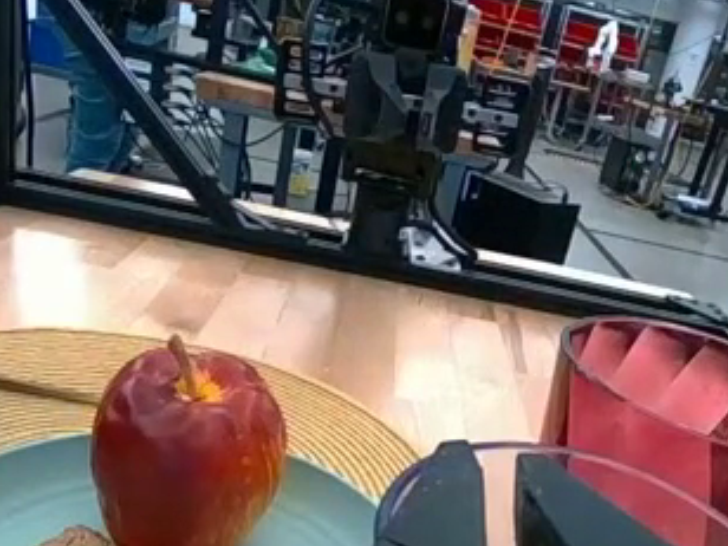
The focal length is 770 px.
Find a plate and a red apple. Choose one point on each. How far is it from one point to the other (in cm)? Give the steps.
Plate: pixel (3, 504), depth ≈ 29.0 cm
Red apple: pixel (187, 443), depth ≈ 27.5 cm
Gap in the image plane ≈ 8.0 cm
Depth gap = 29.0 − 27.5 = 1.5 cm
Total distance = √(gap in the image plane² + depth gap²) = √(8.0² + 1.5²) = 8.1 cm
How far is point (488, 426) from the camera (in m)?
0.501
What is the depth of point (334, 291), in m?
0.678
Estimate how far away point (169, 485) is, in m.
0.277
